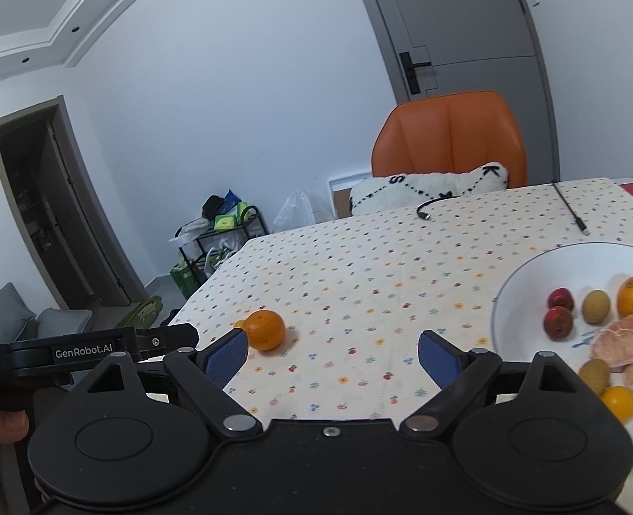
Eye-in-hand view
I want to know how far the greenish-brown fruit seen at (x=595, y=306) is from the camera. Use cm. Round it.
Roughly 16 centimetres from the viewpoint.
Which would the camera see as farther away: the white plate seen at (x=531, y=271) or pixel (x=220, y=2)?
Pixel (x=220, y=2) is more distant.
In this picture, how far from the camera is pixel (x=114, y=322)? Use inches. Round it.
Around 94 inches.
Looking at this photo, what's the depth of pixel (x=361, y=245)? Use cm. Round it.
About 45 centimetres from the camera.
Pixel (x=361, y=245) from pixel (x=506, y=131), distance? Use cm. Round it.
The distance is about 56 centimetres.
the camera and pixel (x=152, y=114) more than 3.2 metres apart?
no
